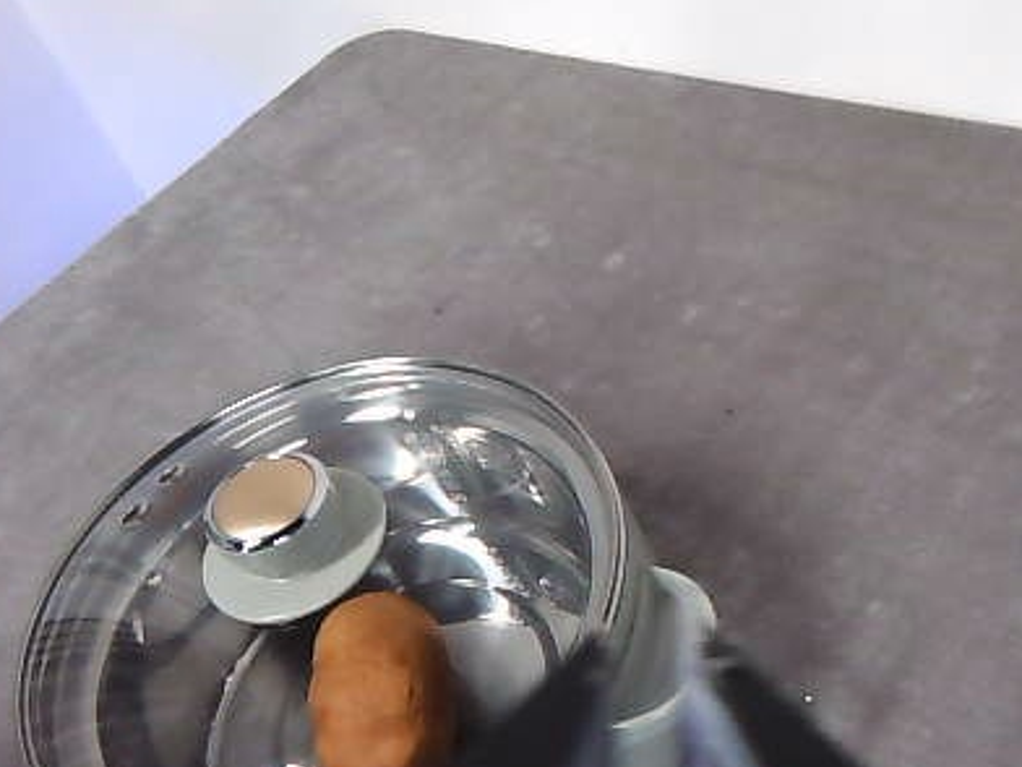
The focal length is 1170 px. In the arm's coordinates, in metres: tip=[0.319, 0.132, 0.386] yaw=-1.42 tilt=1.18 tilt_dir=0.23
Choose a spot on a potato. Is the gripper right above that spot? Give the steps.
Potato: pixel (379, 695)
Where the gripper would land: below the image
Gap right in the image ≈ -0.155 m
Gap up in the image ≈ 0.181 m
Image right, in the arm's axes = (cos(yaw), sin(yaw)) = (cos(-1.42), sin(-1.42)) = (0.150, -0.989)
Image up, in the arm's axes = (-sin(yaw), cos(yaw)) = (0.989, 0.150)
Move = gap right × image right + gap up × image up = -0.155 × (0.150, -0.989) + 0.181 × (0.989, 0.150) = (0.156, 0.180) m
Target = tip + move = (0.319, 0.132) + (0.156, 0.180) = (0.475, 0.312) m
Distance to move = √(0.156² + 0.180²) = 0.238 m
Lined up (within 0.02 m)? 0.238 ≥ 0.02, so no
